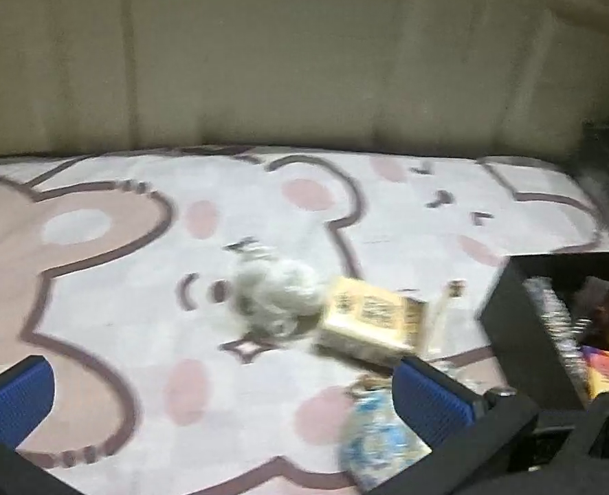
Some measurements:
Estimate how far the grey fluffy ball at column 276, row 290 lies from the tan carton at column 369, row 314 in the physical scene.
70 mm
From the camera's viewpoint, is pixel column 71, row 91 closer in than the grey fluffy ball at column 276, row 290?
No
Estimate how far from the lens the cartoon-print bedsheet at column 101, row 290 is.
369 mm
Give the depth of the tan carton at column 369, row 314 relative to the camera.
367 mm
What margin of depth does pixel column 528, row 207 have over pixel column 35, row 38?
146 mm
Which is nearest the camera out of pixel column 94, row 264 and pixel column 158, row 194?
Pixel column 94, row 264
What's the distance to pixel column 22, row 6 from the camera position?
381 mm
